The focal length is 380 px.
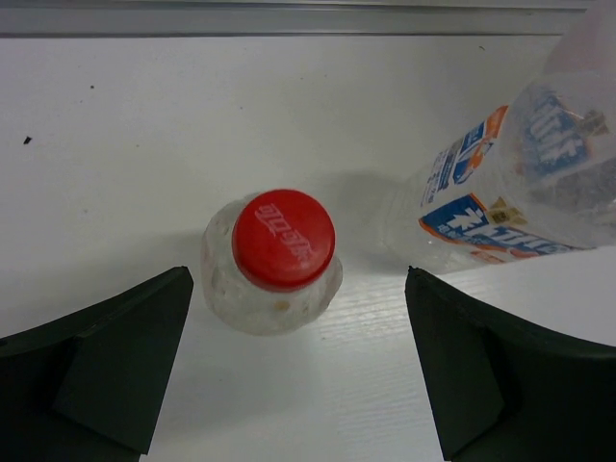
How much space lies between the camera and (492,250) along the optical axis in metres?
0.189

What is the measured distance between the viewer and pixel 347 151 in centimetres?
28.7

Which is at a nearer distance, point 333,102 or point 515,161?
point 515,161

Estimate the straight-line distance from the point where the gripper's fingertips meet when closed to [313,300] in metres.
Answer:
0.012

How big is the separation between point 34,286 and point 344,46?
0.924 feet

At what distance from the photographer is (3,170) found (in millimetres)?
242

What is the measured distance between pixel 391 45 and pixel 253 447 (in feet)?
1.046

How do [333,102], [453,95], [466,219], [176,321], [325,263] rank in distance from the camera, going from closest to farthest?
[325,263] < [176,321] < [466,219] < [333,102] < [453,95]

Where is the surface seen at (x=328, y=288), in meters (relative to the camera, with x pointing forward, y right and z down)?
(0.156, 0.007, 0.023)

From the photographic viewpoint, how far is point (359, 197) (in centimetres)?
28.1

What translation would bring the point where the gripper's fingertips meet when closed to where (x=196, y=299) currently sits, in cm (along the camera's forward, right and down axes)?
(9.7, -6.8, 2.6)

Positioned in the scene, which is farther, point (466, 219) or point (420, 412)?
point (420, 412)

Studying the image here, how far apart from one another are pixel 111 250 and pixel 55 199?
0.050 m

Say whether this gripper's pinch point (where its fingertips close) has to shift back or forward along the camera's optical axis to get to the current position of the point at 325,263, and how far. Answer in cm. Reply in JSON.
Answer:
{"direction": "back", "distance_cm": 4.2}

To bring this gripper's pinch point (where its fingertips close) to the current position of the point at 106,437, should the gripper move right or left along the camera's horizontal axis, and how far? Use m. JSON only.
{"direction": "left", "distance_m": 0.043}

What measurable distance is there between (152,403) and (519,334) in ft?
0.348

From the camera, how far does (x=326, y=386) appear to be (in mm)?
249

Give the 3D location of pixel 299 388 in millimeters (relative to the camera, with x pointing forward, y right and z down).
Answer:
(246, -8, 103)

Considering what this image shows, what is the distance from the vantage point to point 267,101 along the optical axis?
0.933 ft

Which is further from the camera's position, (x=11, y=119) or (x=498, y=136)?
(x=11, y=119)

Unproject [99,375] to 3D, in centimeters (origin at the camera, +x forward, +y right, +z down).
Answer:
(8.8, -5.0, 3.4)

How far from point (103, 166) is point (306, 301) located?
190 mm

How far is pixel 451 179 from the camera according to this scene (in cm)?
18.3

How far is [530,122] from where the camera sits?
0.141 metres

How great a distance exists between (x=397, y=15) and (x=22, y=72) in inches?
11.65

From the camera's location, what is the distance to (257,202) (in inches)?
4.16

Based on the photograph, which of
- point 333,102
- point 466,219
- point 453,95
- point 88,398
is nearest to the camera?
point 88,398
